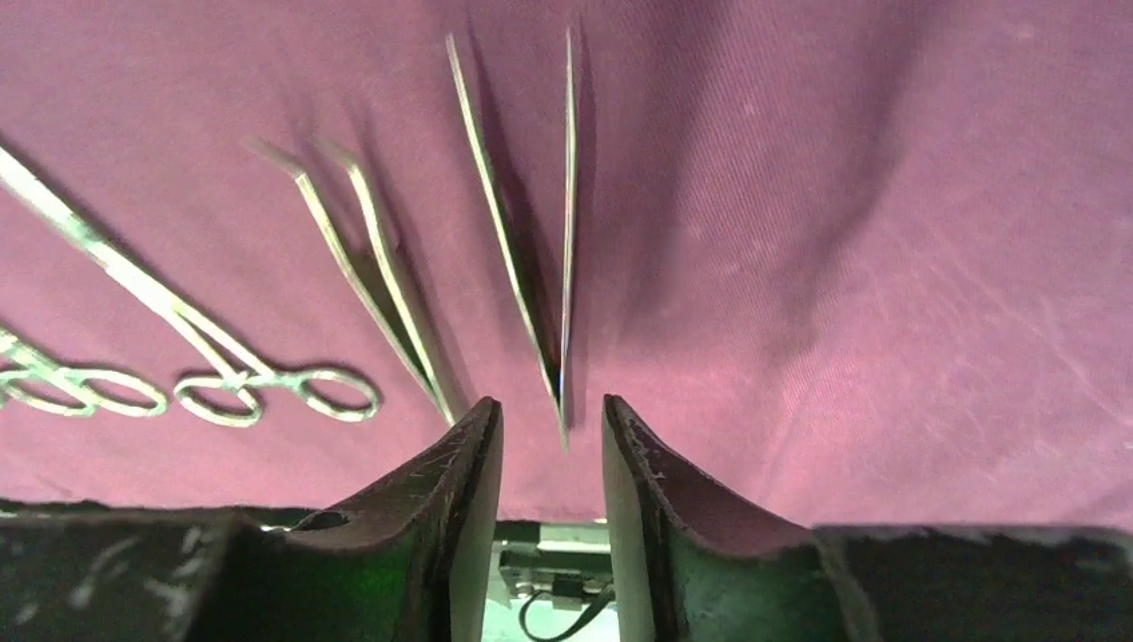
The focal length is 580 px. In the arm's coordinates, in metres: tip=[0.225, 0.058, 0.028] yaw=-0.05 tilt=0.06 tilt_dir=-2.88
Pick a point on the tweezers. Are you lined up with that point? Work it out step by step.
Tweezers: at (552, 367)
Spot straight below the gripper: (554, 368)
Error right in the picture ≈ -0.001 m
Error up in the picture ≈ 0.000 m
Picture right, in the arm's axes = (cos(yaw), sin(yaw)) = (cos(-0.05), sin(-0.05)) = (0.999, -0.050)
Picture up, in the arm's axes = (-sin(yaw), cos(yaw)) = (0.050, 0.999)
Move = error right · picture right + error up · picture up = -0.001 · (0.999, -0.050) + 0.000 · (0.050, 0.999) = (-0.001, 0.000) m
Goal = tip + move = (0.225, 0.058) + (-0.001, 0.000) = (0.224, 0.058) m
Distance to move = √((-0.001)² + 0.000²) = 0.001 m
Lined up (within 0.02 m)? 0.001 < 0.02, so yes
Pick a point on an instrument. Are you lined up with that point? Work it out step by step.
Instrument: at (238, 380)
Spot straight below the gripper: (554, 368)
Error right in the picture ≈ -0.096 m
Error up in the picture ≈ -0.018 m
Picture right, in the arm's axes = (cos(yaw), sin(yaw)) = (cos(-0.05), sin(-0.05)) = (0.999, -0.050)
Picture up, in the arm's axes = (-sin(yaw), cos(yaw)) = (0.050, 0.999)
Move = error right · picture right + error up · picture up = -0.096 · (0.999, -0.050) + (-0.018) · (0.050, 0.999) = (-0.097, -0.013) m
Goal = tip + move = (0.225, 0.058) + (-0.097, -0.013) = (0.128, 0.045) m
Distance to move = √((-0.097)² + (-0.013)²) = 0.098 m
Lined up (within 0.02 m)? 0.098 ≥ 0.02, so no
